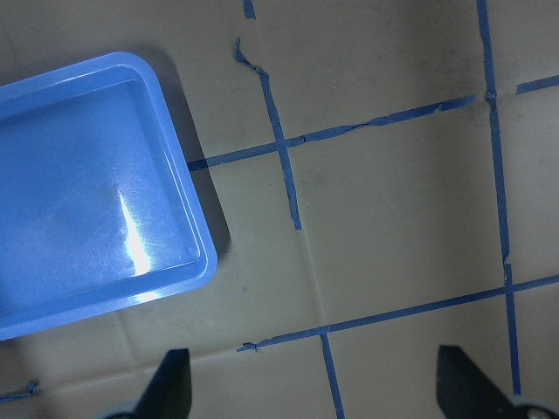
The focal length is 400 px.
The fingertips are thirty-two centimetres off the table.
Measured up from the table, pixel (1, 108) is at two centimetres.
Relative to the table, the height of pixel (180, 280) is three centimetres.
